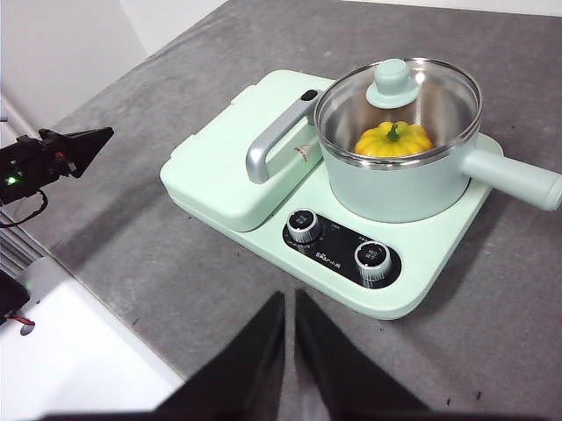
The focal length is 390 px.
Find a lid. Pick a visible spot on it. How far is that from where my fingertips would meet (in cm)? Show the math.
Where the fingertips would meet: at (291, 304), depth ≈ 12.3 cm
Lid: at (426, 92), depth ≈ 40.9 cm
Ahead = object depth − fingertip depth = 40.9 − 12.3 = 28.6 cm
Right of the fingertips ≈ 14.1 cm
Down from the fingertips ≈ -15.0 cm
Distance = √(ahead² + right² + down²) = √(28.6² + 14.1² + (-15.0)²) = 35.2 cm
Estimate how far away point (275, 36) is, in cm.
86.5
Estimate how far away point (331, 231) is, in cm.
41.9
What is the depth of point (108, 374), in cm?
43.9
